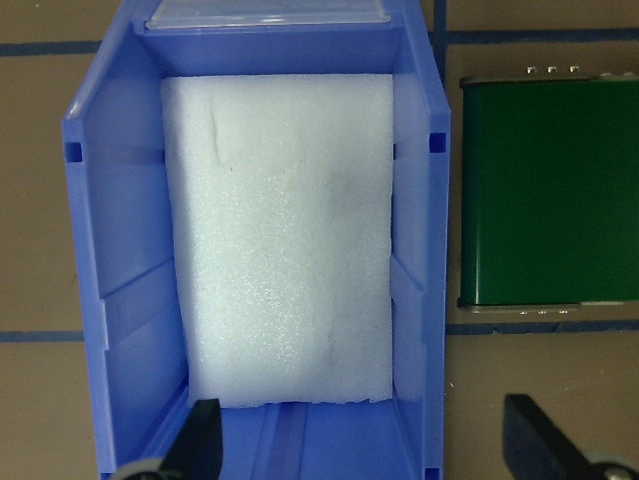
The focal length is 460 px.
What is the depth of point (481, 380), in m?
0.407
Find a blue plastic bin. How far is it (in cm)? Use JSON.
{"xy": [389, 439], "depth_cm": 33.3}
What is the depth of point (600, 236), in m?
0.315
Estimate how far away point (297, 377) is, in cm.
37.0
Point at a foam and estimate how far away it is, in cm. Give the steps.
Location: (281, 159)
Edge pixels: (276, 75), (283, 400)
Span in the image = √((283 - 276)² + (400 - 75)²) = 325 px
Actual span ≈ 25.2 cm
Depth = focal length · actual span / span in the image = 460 · 25.2 / 325 = 35.7 cm
